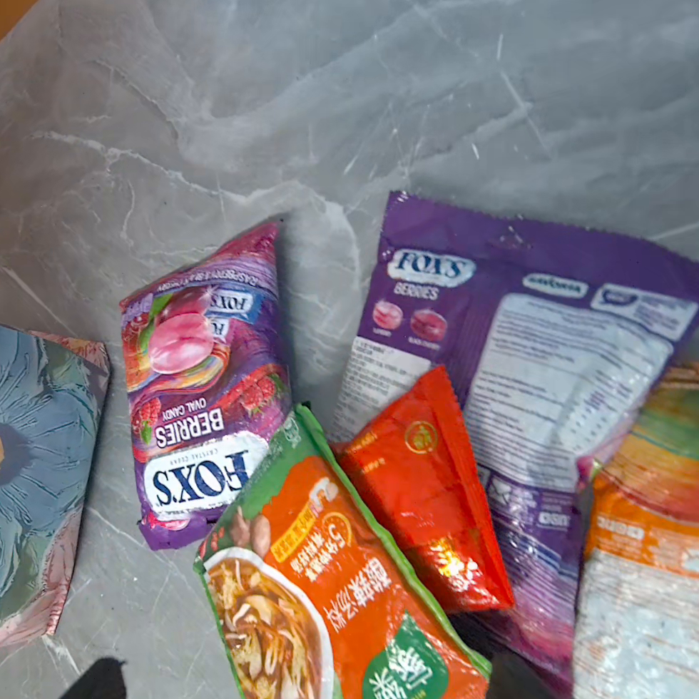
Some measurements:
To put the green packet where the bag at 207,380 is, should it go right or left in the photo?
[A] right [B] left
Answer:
[B] left
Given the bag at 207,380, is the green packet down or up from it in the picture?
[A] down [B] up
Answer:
[A] down
